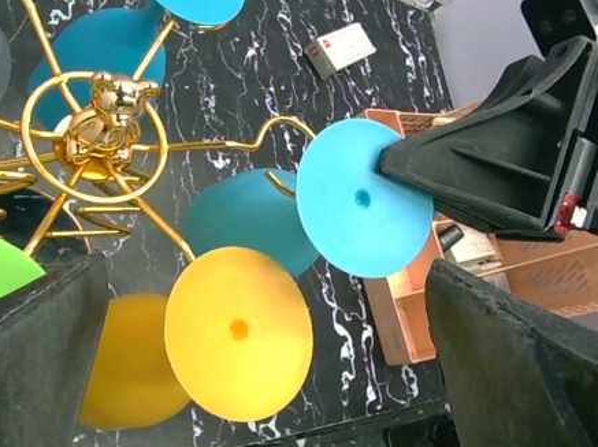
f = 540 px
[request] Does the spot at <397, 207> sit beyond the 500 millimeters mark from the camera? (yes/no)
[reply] no
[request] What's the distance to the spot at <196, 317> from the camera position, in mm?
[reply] 224
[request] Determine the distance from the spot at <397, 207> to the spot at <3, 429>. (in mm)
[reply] 198
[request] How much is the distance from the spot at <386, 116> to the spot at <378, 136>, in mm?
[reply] 495
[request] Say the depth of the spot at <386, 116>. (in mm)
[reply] 734
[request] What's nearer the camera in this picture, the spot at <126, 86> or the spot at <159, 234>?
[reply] spot at <126, 86>
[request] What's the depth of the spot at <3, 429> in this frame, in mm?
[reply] 91
